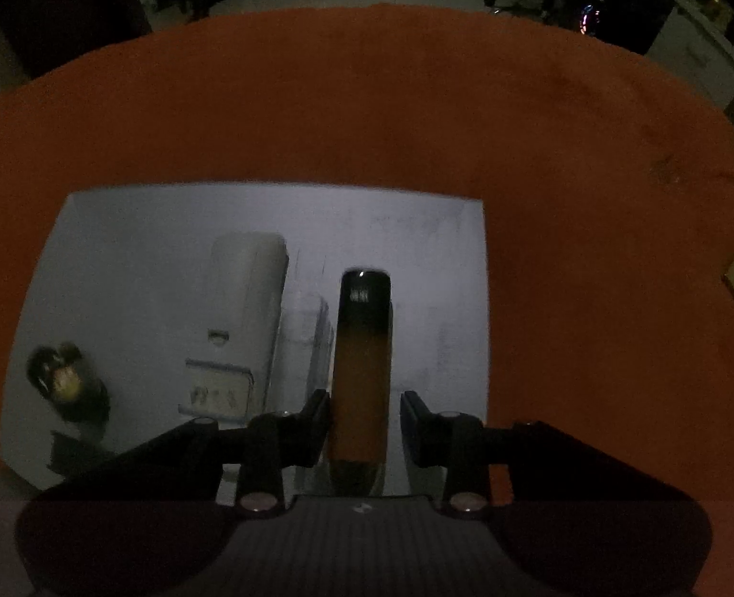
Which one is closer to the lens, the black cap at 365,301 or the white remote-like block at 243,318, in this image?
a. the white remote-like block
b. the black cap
b

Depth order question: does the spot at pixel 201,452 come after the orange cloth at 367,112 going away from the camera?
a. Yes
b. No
b

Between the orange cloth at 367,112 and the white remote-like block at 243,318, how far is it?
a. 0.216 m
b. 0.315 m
a

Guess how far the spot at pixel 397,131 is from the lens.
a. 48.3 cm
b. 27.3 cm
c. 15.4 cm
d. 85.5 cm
b

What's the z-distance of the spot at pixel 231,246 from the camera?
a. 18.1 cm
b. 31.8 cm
a

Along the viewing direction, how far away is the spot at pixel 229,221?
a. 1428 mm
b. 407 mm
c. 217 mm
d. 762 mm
c

